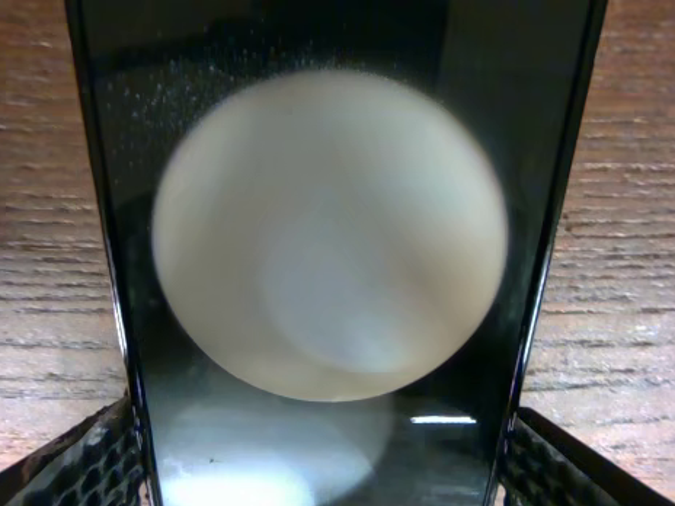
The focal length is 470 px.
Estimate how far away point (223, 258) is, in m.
0.08
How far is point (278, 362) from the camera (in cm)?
8.4
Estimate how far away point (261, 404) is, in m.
0.09
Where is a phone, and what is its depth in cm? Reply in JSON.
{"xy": [384, 458], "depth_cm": 9.5}
